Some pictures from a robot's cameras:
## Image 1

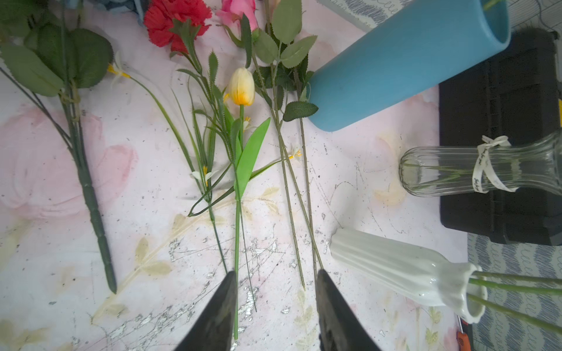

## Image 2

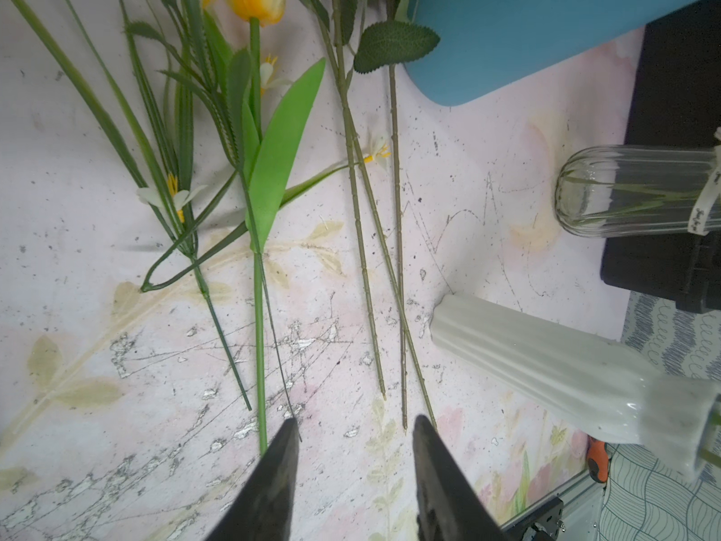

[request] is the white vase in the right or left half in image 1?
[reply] right
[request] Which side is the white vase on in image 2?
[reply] right
